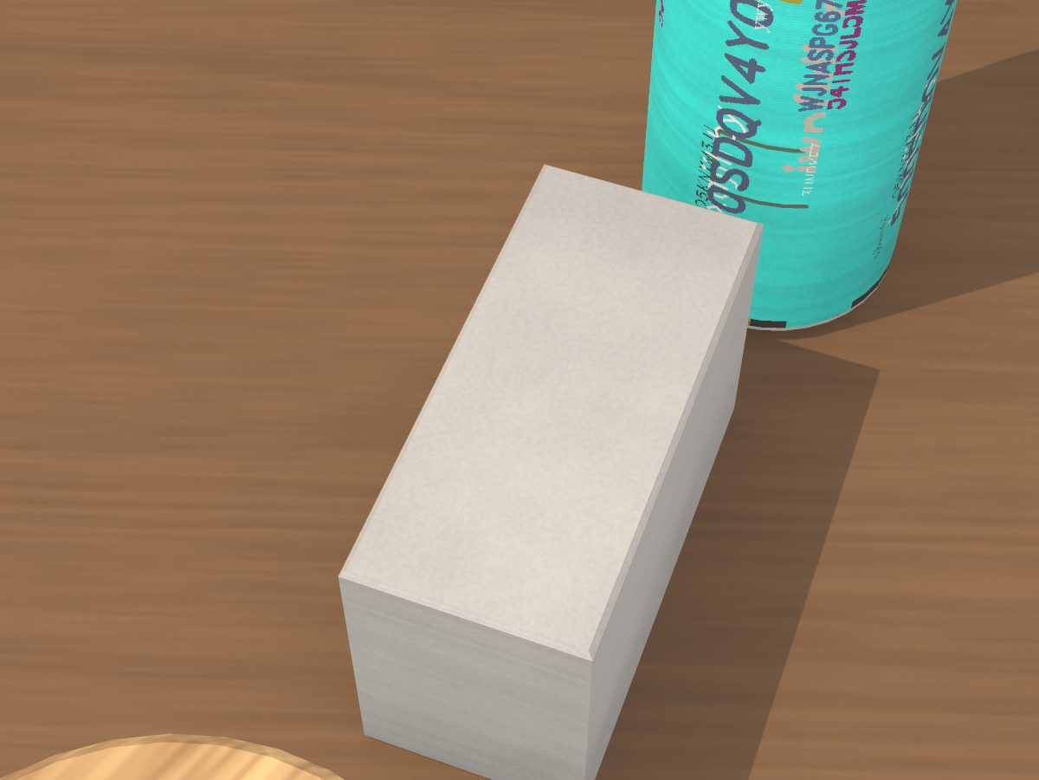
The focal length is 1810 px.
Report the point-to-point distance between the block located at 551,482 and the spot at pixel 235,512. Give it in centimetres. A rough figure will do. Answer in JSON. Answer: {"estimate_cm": 9}
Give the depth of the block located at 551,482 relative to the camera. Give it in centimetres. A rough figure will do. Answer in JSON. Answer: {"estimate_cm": 28}
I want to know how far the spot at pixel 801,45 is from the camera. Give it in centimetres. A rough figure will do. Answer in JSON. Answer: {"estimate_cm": 30}
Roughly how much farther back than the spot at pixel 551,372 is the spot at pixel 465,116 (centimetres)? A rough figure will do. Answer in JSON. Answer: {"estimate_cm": 11}
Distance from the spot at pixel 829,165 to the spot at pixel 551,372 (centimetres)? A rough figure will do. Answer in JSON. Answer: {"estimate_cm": 7}
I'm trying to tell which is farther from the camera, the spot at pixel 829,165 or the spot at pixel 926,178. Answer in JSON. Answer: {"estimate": "spot at pixel 926,178"}
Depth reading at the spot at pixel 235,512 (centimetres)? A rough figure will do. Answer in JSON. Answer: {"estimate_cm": 34}
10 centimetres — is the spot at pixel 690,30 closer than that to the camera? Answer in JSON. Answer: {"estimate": false}
